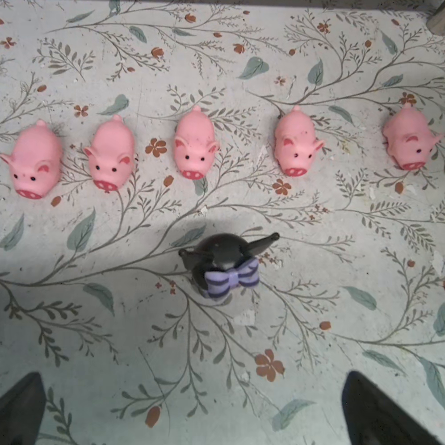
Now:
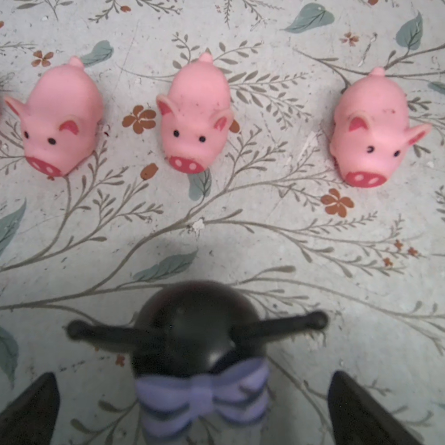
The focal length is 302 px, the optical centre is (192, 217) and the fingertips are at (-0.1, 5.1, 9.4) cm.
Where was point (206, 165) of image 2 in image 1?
[204, 173]
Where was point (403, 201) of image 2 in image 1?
[318, 181]
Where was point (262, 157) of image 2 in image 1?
[235, 164]
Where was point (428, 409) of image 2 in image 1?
[337, 290]
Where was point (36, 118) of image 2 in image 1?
[104, 157]
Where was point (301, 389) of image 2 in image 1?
[272, 290]
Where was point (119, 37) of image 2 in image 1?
[131, 91]
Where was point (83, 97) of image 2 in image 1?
[128, 140]
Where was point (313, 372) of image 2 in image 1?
[278, 281]
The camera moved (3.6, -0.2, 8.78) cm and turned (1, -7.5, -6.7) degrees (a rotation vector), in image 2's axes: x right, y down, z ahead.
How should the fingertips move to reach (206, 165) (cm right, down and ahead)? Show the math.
Same point in image 1: (204, 173)
Lens distortion: small
Corrected for the turn = (204, 173) rotated by (-1, 7.5, 6.7) degrees = (249, 182)
Disparity in x = 249 - 206 = 43 px
Pixels from centre = 249 - 192 = 57 px
Depth = (focal length · move right - pixels from centre · move ahead) / disparity = (302 · 3.6 - 57 · 8.78) / 43 = (1087.2 - 500.46) / 43 = 586.74 / 43 = 13.6 cm
Right of the camera ≈ 0.6 cm
Down from the camera ≈ -2.2 cm
Offset = (right, down, depth) - fingertips = (0.6, -2.2, 13.6) - (-0.1, 5.1, 9.4) = (0.7, -7.3, 4.2) cm
Would closing now pinch that exact spot? no
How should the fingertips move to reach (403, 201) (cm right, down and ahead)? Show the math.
Same point in image 1: (318, 181)
Lens distortion: small
Corrected for the turn = (318, 181) rotated by (-1, 7.5, 6.7) degrees = (370, 202)
Disparity in x = 370 - 403 = -33 px
Pixels from centre = 370 - 192 = 178 px
Depth = (focal length · move right - pixels from centre · move ahead) / disparity = (302 · 3.6 - 178 · 8.78) / (-33) = (1087.2 - 1562.84) / (-33) = -475.64 / (-33) = 14.4 cm
Right of the camera = (x - centre x) · depth / focal length = (403 - 192) · 14.4 / 302 = 10.1 cm
Down from the camera = (y - centre y) · depth / focal length = (201 - 217) · 14.4 / 302 = -0.8 cm
Offset = (right, down, depth) - fingertips = (10.1, -0.8, 14.4) - (-0.1, 5.1, 9.4) = (10.2, -5.9, 5.0) cm
Would closing now pinch that exact spot? no
